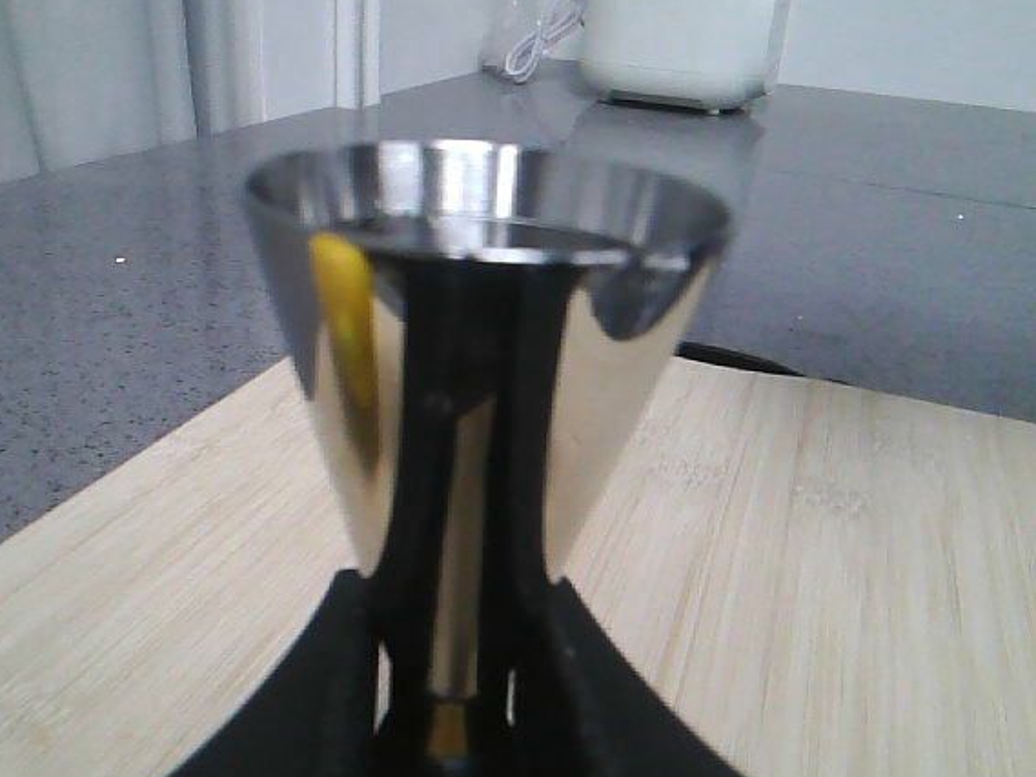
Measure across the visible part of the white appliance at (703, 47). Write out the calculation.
Physical size ≈ 20.3 cm
Edge pixels: (585, 47), (780, 47)
Apparent size = 780 - 585 = 195 px
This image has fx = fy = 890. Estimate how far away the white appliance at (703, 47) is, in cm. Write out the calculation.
Depth = focal length · physical size / apparent size = 890 · 20.3 / 195 = 92.7 cm
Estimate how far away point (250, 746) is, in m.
0.07
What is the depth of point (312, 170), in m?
0.12
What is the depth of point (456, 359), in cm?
7.6
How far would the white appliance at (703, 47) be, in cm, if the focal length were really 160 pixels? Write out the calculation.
Depth = focal length · physical size / apparent size = 160 · 20.3 / 195 = 16.7 cm
